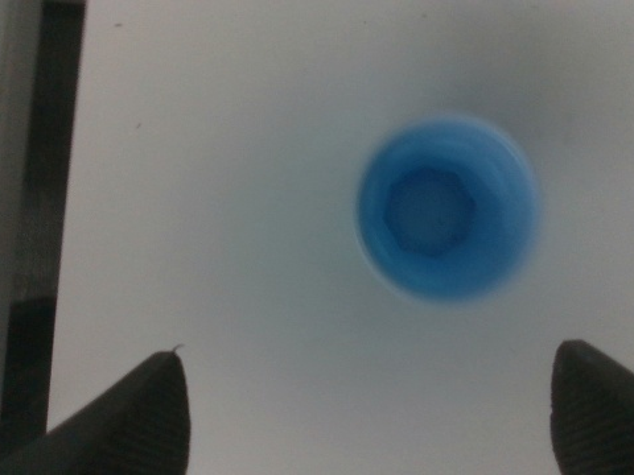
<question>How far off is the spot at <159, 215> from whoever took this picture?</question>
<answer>From the viewpoint of this photo, the spot at <159, 215> is 311 millimetres away.</answer>
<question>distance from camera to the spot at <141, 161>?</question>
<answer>Along the camera's viewing axis, the spot at <141, 161> is 311 millimetres out.</answer>
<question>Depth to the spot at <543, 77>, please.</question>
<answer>The spot at <543, 77> is at a depth of 292 millimetres.</answer>
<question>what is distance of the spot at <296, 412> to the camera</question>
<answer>The spot at <296, 412> is at a depth of 305 millimetres.</answer>
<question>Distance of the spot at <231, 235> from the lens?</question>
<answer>Looking through the camera, the spot at <231, 235> is about 307 millimetres away.</answer>
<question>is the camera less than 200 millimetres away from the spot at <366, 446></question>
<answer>Nope</answer>
